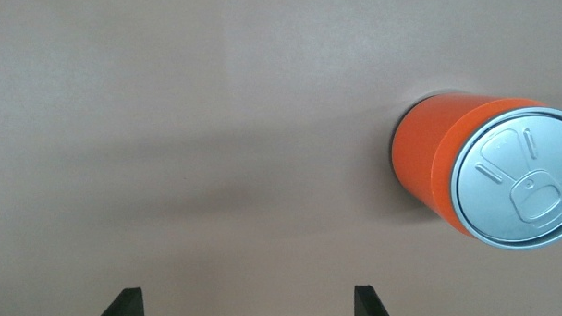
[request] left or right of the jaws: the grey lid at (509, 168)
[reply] right
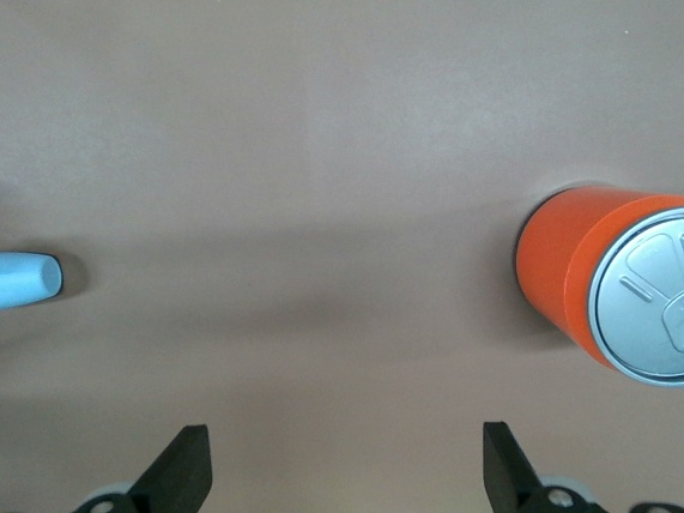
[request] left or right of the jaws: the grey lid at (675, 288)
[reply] right
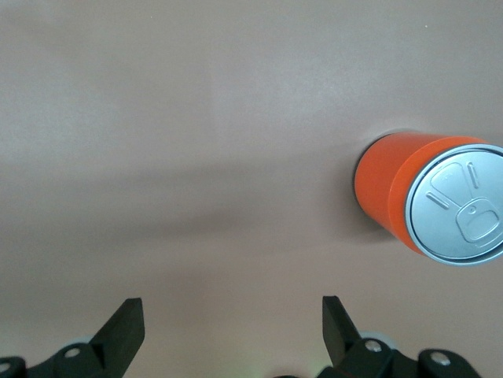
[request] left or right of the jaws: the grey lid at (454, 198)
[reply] right
